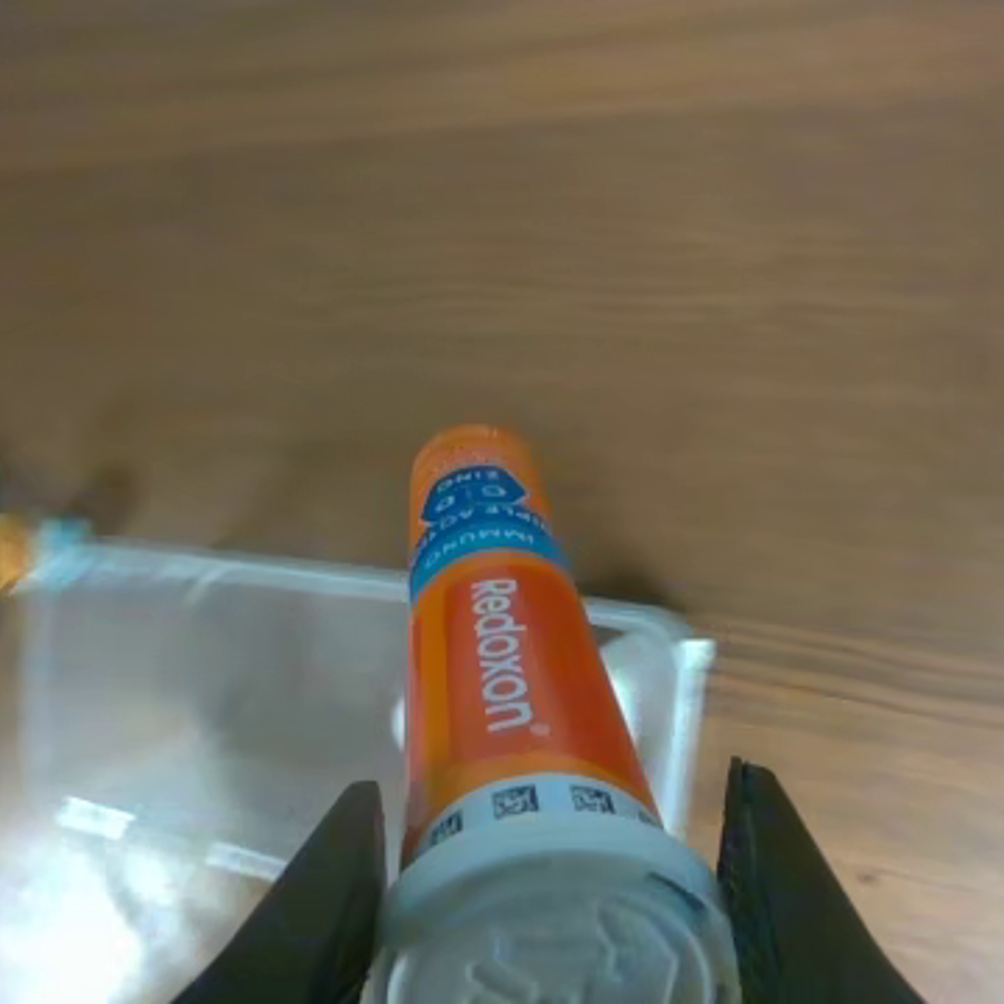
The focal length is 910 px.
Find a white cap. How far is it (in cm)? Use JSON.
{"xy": [559, 910], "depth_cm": 7.5}
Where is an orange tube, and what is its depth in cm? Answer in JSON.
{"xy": [522, 754], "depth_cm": 8.8}
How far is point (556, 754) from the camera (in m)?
0.09
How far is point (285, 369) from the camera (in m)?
0.51
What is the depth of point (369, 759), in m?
0.49
